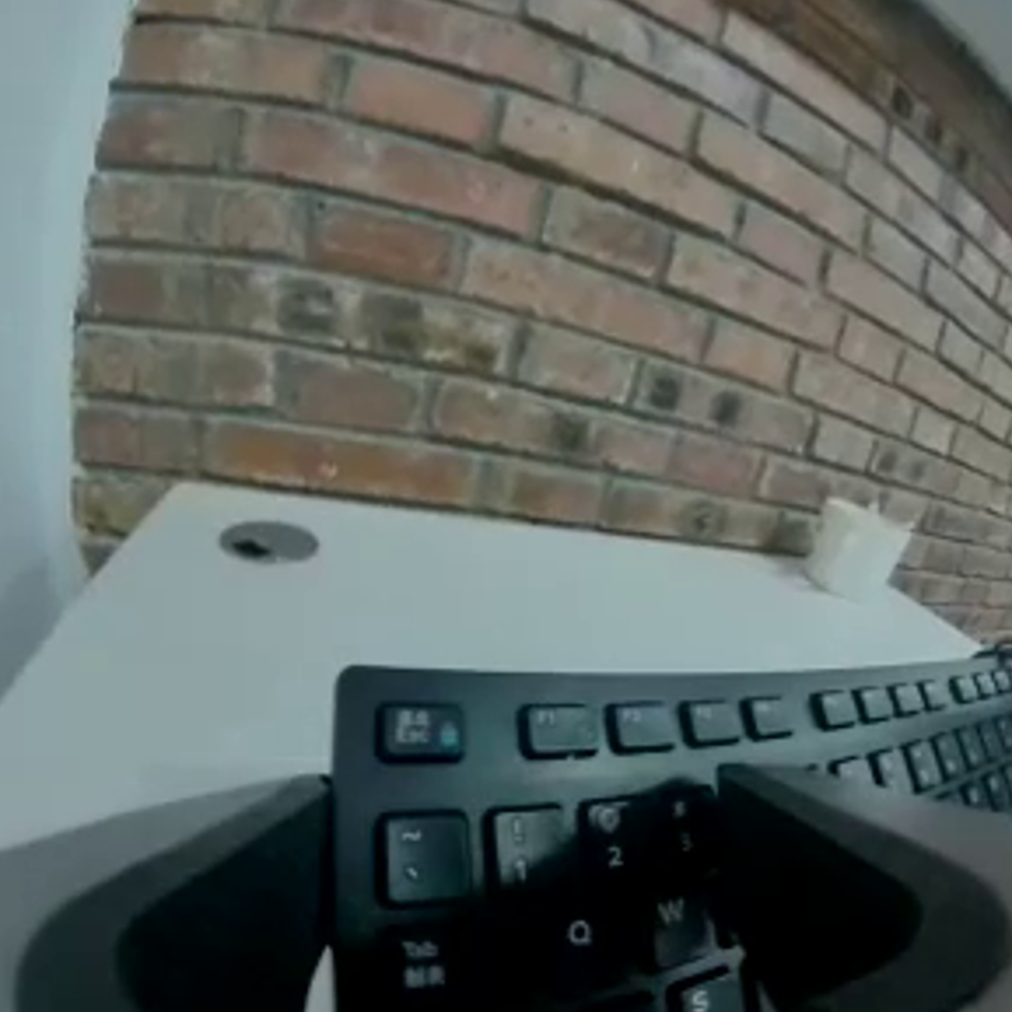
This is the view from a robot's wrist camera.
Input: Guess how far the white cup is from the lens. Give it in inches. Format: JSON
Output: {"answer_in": 19.5}
